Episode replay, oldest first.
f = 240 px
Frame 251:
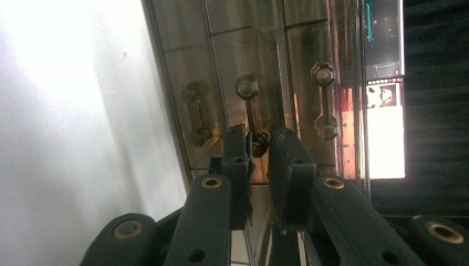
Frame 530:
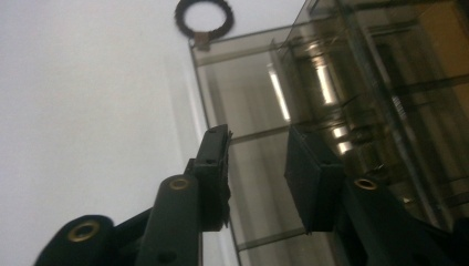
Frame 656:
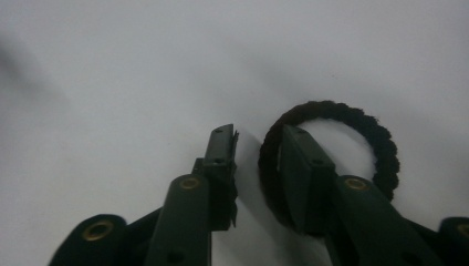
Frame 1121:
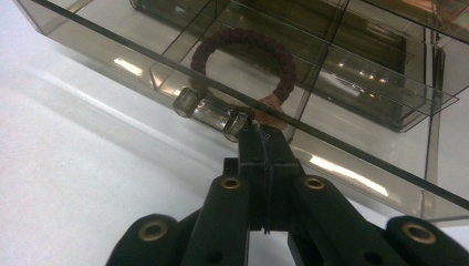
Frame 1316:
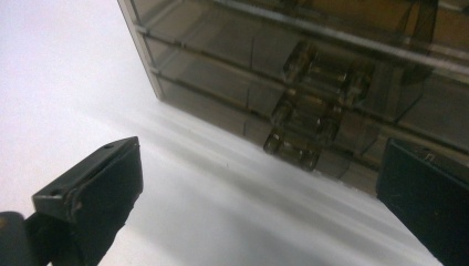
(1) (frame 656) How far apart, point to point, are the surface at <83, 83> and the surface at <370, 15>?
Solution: 6.9 in
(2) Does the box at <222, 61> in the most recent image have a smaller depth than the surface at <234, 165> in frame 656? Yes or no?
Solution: no
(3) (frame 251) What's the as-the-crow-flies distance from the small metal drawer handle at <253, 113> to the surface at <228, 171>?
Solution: 1.5 in
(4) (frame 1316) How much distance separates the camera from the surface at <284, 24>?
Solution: 3.9 in
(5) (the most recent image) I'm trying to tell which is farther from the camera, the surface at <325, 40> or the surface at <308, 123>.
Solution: the surface at <308, 123>
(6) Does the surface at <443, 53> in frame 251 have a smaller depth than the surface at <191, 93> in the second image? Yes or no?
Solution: no
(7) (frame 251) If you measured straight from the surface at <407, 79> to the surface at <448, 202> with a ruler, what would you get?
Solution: 39.0 in
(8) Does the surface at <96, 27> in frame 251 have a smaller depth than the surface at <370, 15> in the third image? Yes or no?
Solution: yes
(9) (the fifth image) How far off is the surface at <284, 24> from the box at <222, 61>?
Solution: 1.7 in
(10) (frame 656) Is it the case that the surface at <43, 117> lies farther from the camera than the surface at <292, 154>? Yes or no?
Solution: yes
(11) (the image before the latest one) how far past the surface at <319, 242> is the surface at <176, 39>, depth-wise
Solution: 5.3 in
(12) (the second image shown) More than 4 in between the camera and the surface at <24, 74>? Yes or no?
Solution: yes
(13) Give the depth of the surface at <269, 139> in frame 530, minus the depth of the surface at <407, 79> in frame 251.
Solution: -55.7 in
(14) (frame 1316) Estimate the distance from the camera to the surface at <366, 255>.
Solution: 5.6 in
